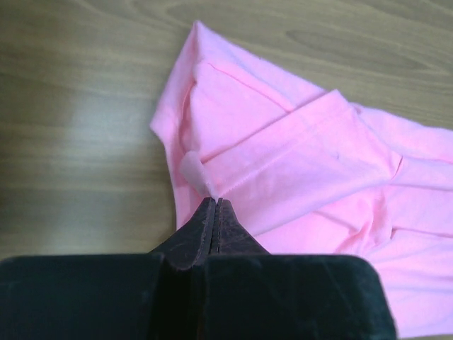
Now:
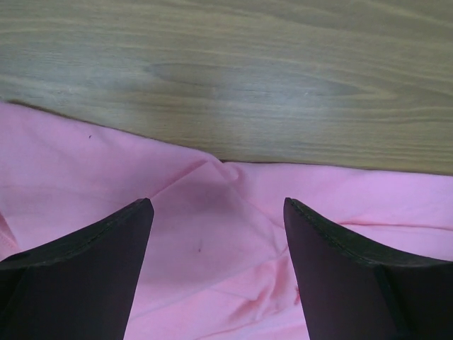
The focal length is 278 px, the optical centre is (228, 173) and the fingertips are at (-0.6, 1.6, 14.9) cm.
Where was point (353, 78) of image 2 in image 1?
[422, 57]
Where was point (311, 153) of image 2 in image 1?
[395, 111]
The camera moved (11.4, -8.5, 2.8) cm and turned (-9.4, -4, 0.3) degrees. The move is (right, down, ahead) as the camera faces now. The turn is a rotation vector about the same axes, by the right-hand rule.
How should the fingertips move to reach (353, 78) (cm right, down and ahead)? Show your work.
Same point in image 1: (422, 57)
Lens distortion: small
With the camera's turn undone = (422, 57) rotated by (9.4, 4, -0.3) degrees = (472, -11)
Parallax in x = 472 - 353 = 119 px
Pixels from centre = 472 - 228 = 244 px
Depth = (focal length · move right - pixels from centre · move ahead) / parallax = (278 · 11.4 - 244 · 2.8) / 119 = (3169.2 - 683.2) / 119 = 2486 / 119 = 20.9 cm
Right of the camera ≈ 9.5 cm
Down from the camera ≈ -7.3 cm
Offset = (right, down, depth) - fingertips = (9.5, -7.3, 20.9) - (-0.6, 1.6, 14.9) = (10.1, -8.9, 6.0) cm
Between the fingers? no
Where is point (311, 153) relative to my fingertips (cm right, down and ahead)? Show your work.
Same point in image 1: (395, 111)
Lens distortion: small
With the camera's turn undone = (395, 111) rotated by (9.4, 4, -0.3) degrees = (432, 55)
Parallax in x = 432 - 311 = 121 px
Pixels from centre = 432 - 228 = 204 px
Depth = (focal length · move right - pixels from centre · move ahead) / parallax = (278 · 11.4 - 204 · 2.8) / 121 = (3169.2 - 571.2) / 121 = 2598 / 121 = 21.5 cm
Right of the camera = (x - centre x) · depth / focal length = (311 - 228) · 21.5 / 278 = 6.4 cm
Down from the camera = (y - centre y) · depth / focal length = (153 - 173) · 21.5 / 278 = -1.5 cm
Offset = (right, down, depth) - fingertips = (6.4, -1.5, 21.5) - (-0.6, 1.6, 14.9) = (7.0, -3.1, 6.6) cm
Between the fingers? no
